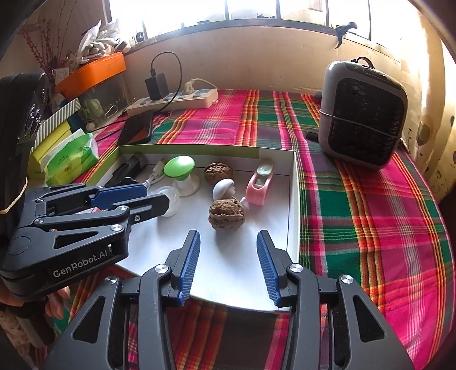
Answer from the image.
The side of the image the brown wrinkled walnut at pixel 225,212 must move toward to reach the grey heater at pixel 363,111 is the right.
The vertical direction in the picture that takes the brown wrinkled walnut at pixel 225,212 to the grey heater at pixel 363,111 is up.
